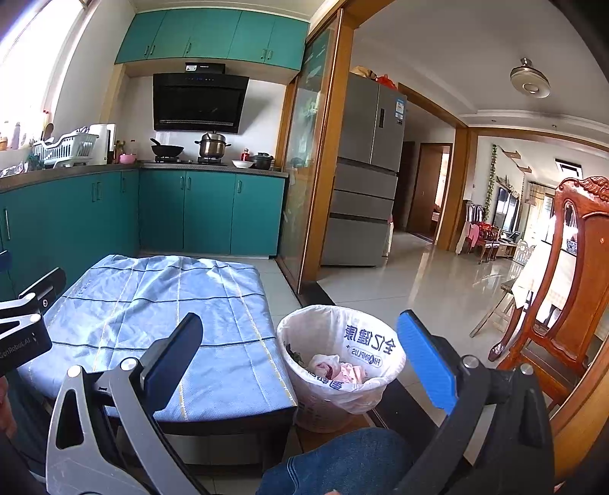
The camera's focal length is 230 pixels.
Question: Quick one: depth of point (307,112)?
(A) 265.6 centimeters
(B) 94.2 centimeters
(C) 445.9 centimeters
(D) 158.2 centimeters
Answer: D

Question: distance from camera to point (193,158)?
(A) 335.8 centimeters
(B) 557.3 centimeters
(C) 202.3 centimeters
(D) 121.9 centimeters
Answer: C

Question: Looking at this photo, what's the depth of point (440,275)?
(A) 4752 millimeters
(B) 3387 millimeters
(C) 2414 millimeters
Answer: C

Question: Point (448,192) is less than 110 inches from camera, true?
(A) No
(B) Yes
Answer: A

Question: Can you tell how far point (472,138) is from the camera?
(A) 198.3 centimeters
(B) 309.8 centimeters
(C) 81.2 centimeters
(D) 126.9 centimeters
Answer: B

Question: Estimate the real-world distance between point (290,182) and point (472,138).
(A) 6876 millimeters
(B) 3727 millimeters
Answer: B

